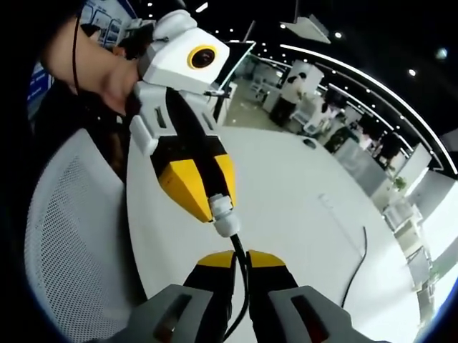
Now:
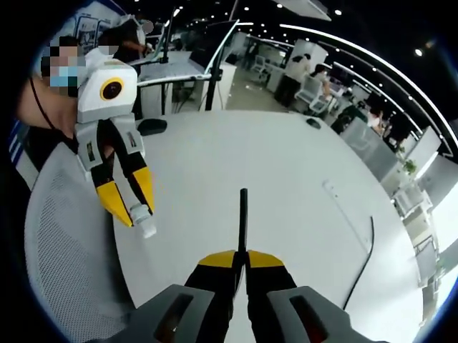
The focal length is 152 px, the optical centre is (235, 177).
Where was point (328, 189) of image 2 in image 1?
[323, 201]
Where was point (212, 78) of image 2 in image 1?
[223, 95]
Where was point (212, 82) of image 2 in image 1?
[221, 99]
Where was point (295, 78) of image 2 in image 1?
[290, 99]
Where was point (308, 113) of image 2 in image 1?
[302, 134]
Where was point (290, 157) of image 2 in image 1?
[291, 172]
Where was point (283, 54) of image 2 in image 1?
[279, 74]
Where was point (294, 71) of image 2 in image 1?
[290, 91]
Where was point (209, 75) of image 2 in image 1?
[222, 92]
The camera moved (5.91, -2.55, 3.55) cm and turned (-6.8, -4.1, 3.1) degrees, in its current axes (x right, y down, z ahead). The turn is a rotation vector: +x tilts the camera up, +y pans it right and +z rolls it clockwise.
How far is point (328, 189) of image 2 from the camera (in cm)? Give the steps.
In image 1: (323, 201)
Lens distortion: too large to triangulate
Depth: about 43.5 cm
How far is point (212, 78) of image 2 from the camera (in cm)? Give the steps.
In image 1: (223, 95)
Lens distortion: too large to triangulate
Depth: about 55.5 cm
